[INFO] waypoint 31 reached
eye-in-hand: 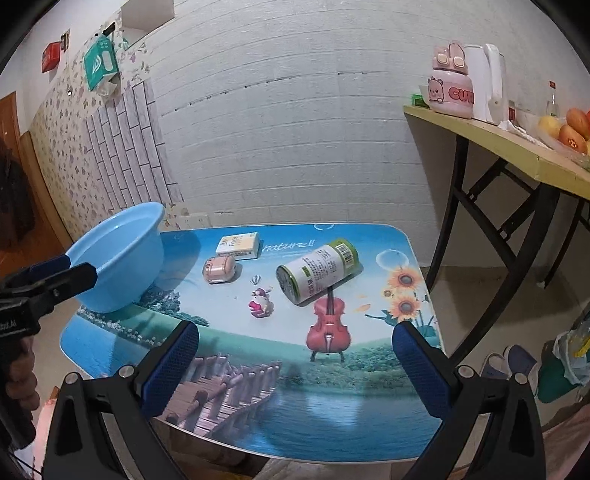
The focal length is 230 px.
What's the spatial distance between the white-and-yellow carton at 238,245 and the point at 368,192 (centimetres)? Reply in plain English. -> A straight line from the white-and-yellow carton at 238,245 to the point at 368,192 would be 59 cm long.
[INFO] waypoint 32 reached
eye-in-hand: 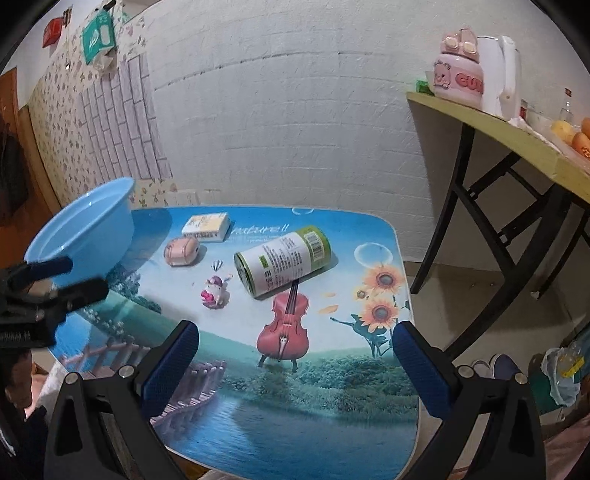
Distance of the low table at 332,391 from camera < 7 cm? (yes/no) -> no
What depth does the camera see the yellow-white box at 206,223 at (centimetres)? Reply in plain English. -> Judging by eye, the yellow-white box at 206,223 is 31 cm from the camera.
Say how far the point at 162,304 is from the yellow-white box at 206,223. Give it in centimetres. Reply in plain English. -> distance from the point at 162,304 to the yellow-white box at 206,223 is roughly 13 cm
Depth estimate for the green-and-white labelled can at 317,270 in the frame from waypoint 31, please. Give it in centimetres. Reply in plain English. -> Along the camera's viewing axis, the green-and-white labelled can at 317,270 in the frame from waypoint 31 is 25 cm out.
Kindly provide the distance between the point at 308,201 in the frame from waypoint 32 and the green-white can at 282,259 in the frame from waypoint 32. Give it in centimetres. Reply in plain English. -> The segment joining the point at 308,201 in the frame from waypoint 32 and the green-white can at 282,259 in the frame from waypoint 32 has a length of 65 cm.
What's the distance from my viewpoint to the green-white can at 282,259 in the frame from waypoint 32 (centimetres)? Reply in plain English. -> Measured from the camera, the green-white can at 282,259 in the frame from waypoint 32 is 22 cm away.
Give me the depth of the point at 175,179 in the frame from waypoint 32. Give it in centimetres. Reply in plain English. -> The depth of the point at 175,179 in the frame from waypoint 32 is 89 cm.
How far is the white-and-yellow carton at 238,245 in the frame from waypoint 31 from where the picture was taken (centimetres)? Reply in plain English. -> The white-and-yellow carton at 238,245 in the frame from waypoint 31 appears at a camera distance of 35 cm.
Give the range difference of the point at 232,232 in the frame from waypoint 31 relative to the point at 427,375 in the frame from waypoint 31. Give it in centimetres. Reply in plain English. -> Relative to the camera, the point at 232,232 in the frame from waypoint 31 is deeper than the point at 427,375 in the frame from waypoint 31 by 36 cm.
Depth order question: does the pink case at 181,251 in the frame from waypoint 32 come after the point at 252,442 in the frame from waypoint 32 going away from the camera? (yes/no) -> yes
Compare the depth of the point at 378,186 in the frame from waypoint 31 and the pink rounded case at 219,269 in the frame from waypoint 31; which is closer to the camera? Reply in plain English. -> Comparing the point at 378,186 in the frame from waypoint 31 with the pink rounded case at 219,269 in the frame from waypoint 31, the nearer to the camera is the pink rounded case at 219,269 in the frame from waypoint 31.
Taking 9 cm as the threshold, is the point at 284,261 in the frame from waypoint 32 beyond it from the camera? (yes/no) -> yes
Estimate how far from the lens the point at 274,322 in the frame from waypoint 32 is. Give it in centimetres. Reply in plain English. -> From where the picture was taken, the point at 274,322 in the frame from waypoint 32 is about 21 cm away.
